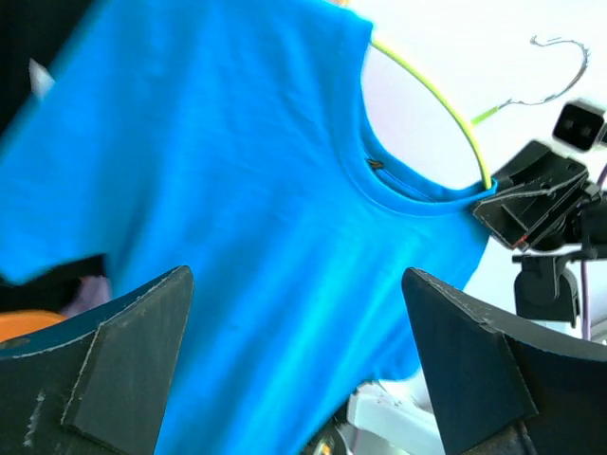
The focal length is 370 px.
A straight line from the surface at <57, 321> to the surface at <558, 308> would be 54cm long.
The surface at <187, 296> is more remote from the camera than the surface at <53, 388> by 8cm.
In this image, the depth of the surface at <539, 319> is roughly 42cm.
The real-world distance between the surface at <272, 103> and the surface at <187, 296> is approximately 18cm.
